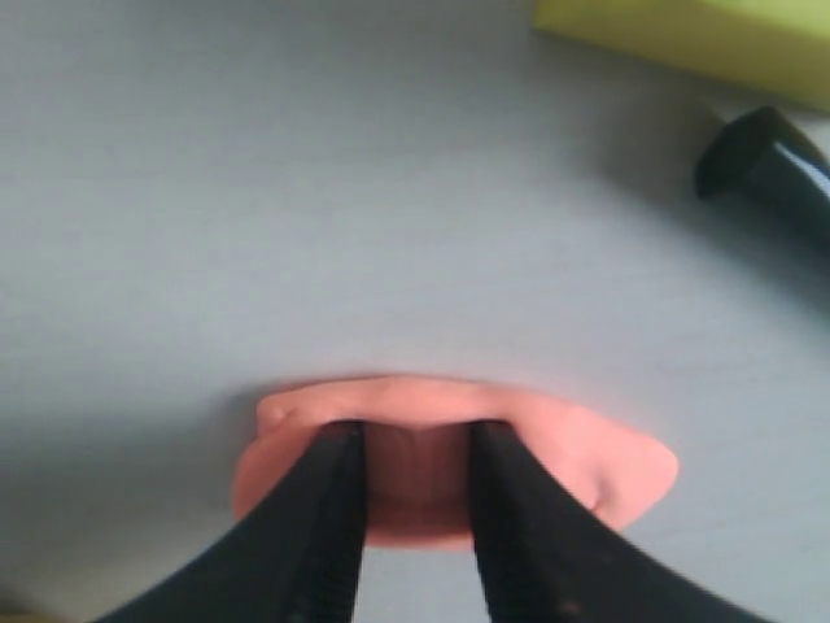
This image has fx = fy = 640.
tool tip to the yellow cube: 8.7 cm
